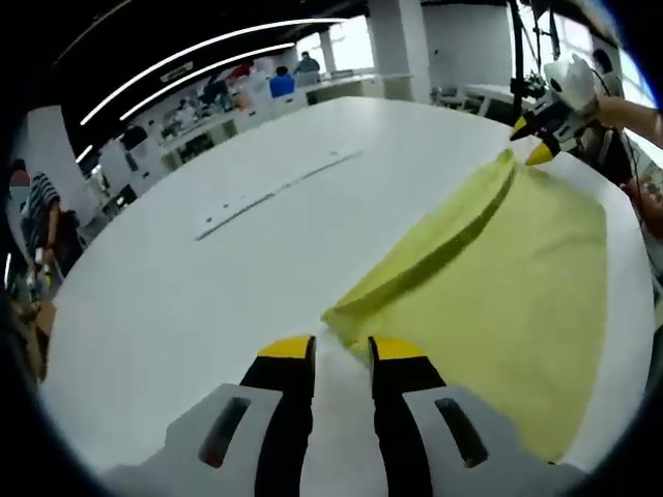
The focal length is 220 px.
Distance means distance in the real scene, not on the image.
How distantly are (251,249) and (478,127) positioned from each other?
0.543m

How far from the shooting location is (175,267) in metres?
0.222

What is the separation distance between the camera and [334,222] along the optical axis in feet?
0.743

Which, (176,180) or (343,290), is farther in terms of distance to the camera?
(176,180)

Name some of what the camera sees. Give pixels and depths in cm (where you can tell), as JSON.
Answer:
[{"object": "yellow garment", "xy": [508, 280], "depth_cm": 13.5}, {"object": "person", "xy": [41, 217]}, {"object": "white table", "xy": [207, 300], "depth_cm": 17.8}]

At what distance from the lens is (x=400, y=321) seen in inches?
5.29

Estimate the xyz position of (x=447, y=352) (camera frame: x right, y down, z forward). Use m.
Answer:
(0.065, 0.067, 0.112)

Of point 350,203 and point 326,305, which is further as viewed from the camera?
point 350,203

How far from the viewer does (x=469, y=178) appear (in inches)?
9.49

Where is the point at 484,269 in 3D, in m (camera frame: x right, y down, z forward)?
(0.114, 0.021, 0.148)

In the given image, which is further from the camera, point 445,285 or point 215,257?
point 215,257

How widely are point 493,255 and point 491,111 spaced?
2.079 meters

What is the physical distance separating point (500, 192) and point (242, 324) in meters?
0.307

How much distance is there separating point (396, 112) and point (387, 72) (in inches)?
154.45

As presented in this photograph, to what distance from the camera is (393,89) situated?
10.221ft

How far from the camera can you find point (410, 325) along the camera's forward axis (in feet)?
0.428

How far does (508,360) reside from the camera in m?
0.095

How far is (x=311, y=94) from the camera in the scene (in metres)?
2.918
